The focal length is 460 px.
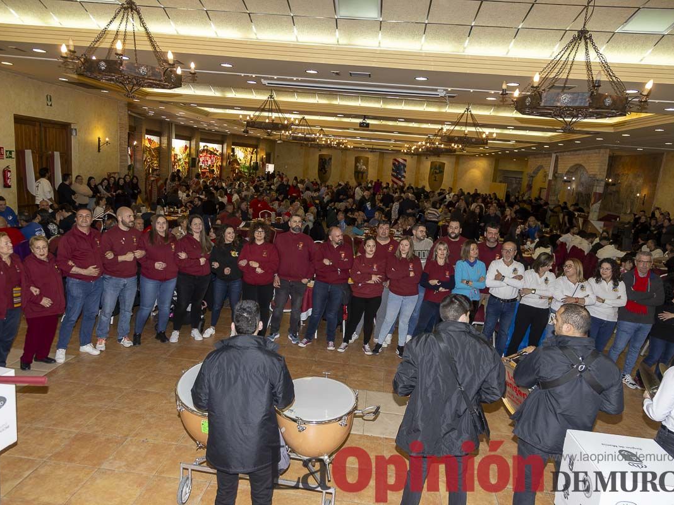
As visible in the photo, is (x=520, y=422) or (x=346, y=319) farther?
(x=346, y=319)

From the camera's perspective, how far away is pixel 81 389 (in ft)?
14.9

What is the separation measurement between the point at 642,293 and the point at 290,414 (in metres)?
4.57

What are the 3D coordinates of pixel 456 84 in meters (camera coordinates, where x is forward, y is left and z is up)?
(7.90, -2.03, 2.85)

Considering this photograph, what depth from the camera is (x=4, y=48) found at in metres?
7.78

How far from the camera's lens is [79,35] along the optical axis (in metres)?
7.16

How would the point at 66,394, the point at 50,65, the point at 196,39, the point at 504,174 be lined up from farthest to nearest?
the point at 504,174 > the point at 50,65 > the point at 196,39 > the point at 66,394

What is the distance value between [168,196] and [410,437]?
12.7m

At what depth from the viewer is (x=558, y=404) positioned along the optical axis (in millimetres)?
2770

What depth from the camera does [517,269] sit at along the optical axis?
562 centimetres

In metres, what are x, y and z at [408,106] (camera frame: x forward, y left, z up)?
(12.71, -1.95, 4.00)

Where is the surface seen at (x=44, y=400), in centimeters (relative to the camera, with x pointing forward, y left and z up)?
(428, 272, -138)

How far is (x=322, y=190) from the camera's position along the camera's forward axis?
20.3 metres

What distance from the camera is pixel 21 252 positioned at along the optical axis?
6065 millimetres

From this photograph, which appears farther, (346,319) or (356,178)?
(356,178)

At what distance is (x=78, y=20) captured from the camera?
716 cm

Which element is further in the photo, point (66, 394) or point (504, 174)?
point (504, 174)

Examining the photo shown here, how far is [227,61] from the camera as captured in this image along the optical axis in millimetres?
7644

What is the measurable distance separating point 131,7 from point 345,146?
19.4 m

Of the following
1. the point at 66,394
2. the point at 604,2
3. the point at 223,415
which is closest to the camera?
the point at 223,415

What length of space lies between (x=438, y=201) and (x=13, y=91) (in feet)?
48.9

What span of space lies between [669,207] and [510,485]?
710 inches

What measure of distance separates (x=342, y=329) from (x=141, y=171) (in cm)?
1531
